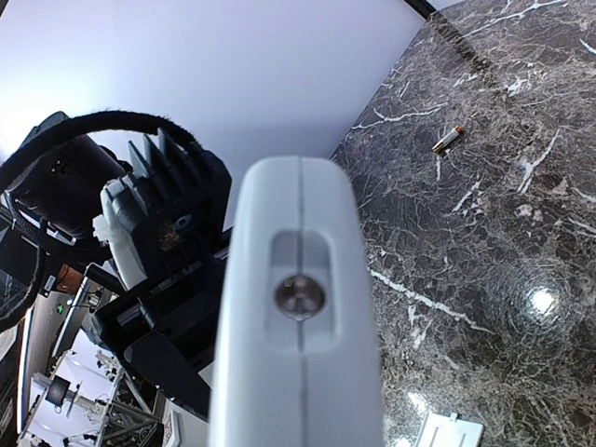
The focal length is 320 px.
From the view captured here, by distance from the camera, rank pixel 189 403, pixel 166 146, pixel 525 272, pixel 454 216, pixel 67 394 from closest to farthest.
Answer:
1. pixel 166 146
2. pixel 189 403
3. pixel 525 272
4. pixel 454 216
5. pixel 67 394

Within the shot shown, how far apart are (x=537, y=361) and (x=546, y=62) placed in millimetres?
291

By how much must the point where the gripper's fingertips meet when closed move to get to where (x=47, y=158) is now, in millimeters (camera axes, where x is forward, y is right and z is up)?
(34, -122, 85)

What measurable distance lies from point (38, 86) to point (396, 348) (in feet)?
2.867

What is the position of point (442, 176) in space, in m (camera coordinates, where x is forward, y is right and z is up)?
(0.316, 0.166, 0.052)

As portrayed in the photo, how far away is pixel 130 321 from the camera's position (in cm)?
13.4

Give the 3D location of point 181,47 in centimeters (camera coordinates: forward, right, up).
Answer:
(58.6, -23.2, 38.0)

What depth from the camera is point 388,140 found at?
1.545 feet

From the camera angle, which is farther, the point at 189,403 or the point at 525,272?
the point at 525,272

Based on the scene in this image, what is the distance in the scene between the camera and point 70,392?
94.53 inches

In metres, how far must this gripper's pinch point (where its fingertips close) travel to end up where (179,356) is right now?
0.054

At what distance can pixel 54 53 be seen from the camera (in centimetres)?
53.3

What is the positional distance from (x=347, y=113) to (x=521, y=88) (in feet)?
1.486

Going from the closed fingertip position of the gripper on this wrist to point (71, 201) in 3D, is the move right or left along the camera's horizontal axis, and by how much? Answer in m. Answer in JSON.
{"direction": "left", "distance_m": 0.121}

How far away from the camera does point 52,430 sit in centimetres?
216.4

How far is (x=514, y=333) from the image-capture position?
0.545ft

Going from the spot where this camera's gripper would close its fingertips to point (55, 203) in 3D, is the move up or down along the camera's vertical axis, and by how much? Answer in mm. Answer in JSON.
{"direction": "up", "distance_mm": 63}

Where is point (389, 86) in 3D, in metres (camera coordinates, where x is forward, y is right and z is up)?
(0.581, 0.202, 0.278)

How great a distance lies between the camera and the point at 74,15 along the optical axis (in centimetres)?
51.0

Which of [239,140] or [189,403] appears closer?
[189,403]

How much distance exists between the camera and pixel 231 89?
635 millimetres

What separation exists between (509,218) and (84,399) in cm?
353.0

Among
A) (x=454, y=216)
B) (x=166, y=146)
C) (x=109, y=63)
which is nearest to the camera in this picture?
(x=166, y=146)

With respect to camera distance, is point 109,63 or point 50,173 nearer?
point 50,173

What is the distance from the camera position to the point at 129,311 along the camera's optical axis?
0.136m

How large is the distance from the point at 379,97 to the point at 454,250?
442 mm

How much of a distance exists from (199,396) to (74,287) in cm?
102.4
